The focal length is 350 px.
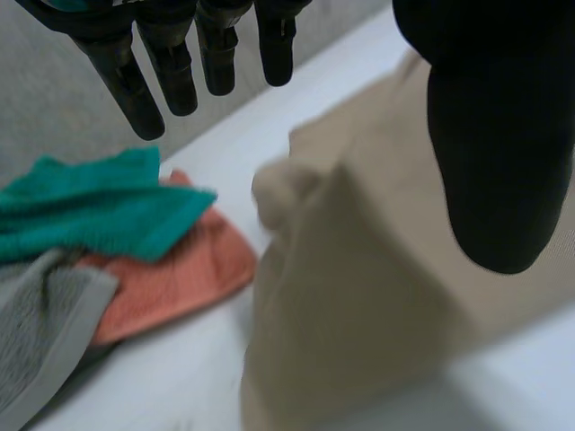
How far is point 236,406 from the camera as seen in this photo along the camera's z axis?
196mm

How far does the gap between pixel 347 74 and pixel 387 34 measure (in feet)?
0.435

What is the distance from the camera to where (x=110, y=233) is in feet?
0.905

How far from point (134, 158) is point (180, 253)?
8.68 inches

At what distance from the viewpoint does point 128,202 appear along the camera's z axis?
0.957 ft

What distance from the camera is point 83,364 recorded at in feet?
0.906

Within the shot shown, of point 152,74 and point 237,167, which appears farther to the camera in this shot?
point 152,74

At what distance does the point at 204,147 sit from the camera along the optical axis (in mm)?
618

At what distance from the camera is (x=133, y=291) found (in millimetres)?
269

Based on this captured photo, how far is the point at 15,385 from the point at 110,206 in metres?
0.140

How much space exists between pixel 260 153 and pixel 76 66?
383 millimetres

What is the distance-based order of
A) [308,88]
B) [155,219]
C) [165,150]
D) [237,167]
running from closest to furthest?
[155,219], [237,167], [308,88], [165,150]

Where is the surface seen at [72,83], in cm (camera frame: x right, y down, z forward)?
(-36.5, -22.8, 59.0)

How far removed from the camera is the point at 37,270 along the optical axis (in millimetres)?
258

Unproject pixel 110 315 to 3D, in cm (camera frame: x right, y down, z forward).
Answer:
(-13.2, 7.2, 25.9)

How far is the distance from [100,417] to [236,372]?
107 millimetres

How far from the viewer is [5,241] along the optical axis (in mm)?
275

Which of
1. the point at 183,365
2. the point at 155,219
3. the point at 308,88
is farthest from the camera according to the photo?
the point at 308,88

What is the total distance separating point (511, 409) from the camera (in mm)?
153

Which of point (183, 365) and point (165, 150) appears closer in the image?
point (183, 365)

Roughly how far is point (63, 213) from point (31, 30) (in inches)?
17.29

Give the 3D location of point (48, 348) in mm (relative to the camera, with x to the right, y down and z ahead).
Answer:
(-167, 91, 244)

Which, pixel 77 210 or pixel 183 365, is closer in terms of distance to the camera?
pixel 183 365
